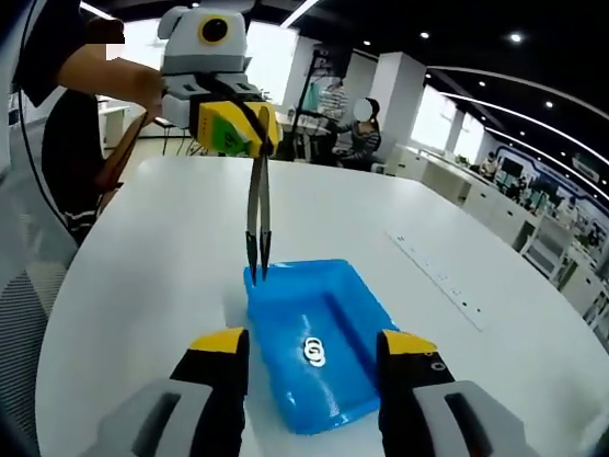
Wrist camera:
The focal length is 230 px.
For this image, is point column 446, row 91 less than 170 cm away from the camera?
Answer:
no
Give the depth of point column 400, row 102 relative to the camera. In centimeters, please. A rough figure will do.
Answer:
355 cm
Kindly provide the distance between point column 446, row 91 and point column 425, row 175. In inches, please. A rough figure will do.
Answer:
127 in
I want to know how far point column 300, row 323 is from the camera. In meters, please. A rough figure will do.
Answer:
0.23 m
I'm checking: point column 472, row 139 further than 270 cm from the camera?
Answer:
yes
